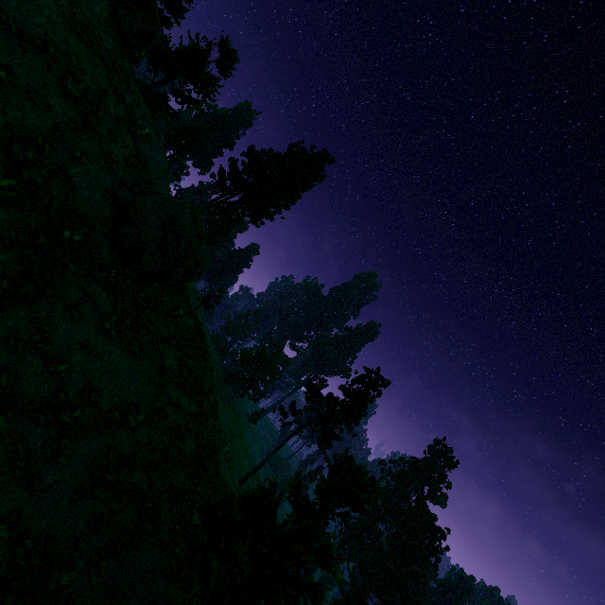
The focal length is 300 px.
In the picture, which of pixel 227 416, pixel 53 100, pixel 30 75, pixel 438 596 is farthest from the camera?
pixel 438 596

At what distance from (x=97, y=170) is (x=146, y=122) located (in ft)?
25.3

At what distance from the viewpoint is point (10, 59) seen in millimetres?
8141

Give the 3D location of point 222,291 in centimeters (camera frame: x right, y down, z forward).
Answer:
(-795, -108, 3009)

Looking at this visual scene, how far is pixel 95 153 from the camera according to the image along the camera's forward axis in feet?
35.9

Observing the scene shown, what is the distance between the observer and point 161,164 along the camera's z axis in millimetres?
17594

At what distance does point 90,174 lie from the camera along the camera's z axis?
10711 millimetres

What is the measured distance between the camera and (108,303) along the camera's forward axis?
34.4 ft

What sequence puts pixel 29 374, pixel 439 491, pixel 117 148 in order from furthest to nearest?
pixel 439 491 → pixel 117 148 → pixel 29 374

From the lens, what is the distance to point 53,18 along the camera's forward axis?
30.5ft

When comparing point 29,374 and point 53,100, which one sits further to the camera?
point 53,100

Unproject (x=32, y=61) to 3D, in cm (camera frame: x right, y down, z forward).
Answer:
(-778, -693, 872)

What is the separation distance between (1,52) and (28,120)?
1521 millimetres

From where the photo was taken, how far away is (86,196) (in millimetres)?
10586

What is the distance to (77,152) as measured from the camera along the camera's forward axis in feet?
32.7

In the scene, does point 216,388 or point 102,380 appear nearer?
point 102,380

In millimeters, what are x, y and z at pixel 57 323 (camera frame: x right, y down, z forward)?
(-6988, 606, 8617)

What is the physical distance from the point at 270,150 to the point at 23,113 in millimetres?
56473

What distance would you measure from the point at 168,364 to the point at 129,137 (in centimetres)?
1013

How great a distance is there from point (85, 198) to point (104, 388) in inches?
260

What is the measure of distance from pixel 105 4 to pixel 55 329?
12918mm

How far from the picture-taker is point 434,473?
205 feet

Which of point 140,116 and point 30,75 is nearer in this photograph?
point 30,75
